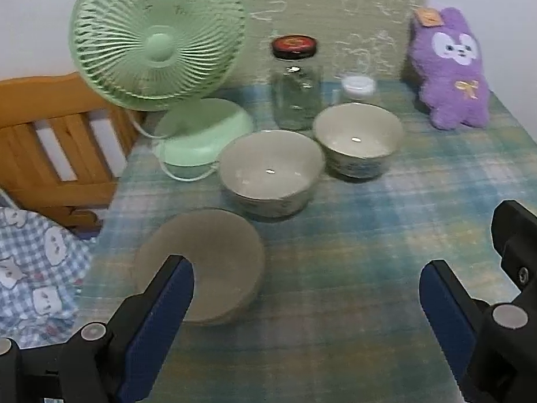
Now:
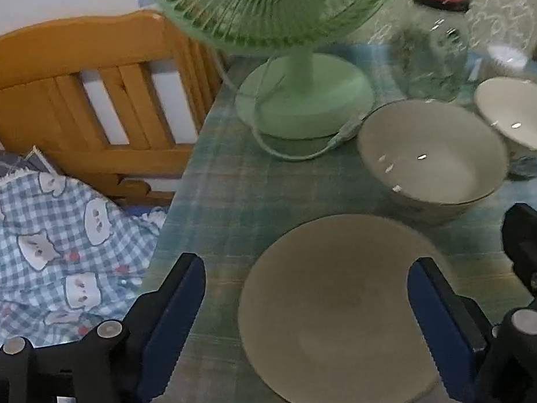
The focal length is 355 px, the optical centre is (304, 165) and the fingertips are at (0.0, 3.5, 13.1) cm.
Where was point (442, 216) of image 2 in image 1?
[275, 210]
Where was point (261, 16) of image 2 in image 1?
[150, 85]
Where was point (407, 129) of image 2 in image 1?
[256, 152]
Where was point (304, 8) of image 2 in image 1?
[178, 78]
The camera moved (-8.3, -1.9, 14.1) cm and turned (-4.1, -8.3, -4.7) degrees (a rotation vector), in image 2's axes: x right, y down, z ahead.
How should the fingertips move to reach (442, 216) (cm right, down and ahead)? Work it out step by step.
In image 1: (275, 210)
Lens distortion: too large to triangulate
Estimated depth ~ 24.7 cm
Right of the camera ~ 10.1 cm
Down from the camera ~ 3.8 cm
Offset = (right, down, depth) - fingertips = (10.1, 3.8, 24.7) - (0.0, 3.5, 13.1) = (10.1, 0.3, 11.6) cm
Between the fingers? no
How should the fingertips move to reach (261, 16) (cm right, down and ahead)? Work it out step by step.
In image 1: (150, 85)
Lens distortion: too large to triangulate
Estimated depth ~ 25.5 cm
Right of the camera ~ -3.3 cm
Down from the camera ~ -11.5 cm
Offset = (right, down, depth) - fingertips = (-3.3, -11.5, 25.5) - (0.0, 3.5, 13.1) = (-3.3, -15.0, 12.4) cm
Between the fingers? no
